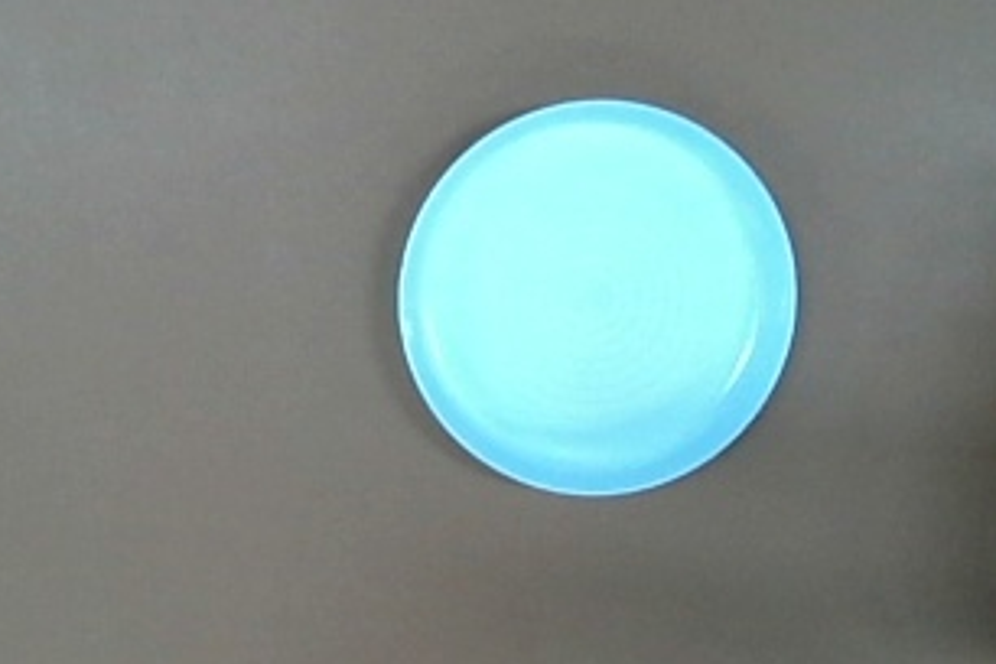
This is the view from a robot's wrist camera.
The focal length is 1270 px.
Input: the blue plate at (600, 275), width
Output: Close to 187 millimetres.
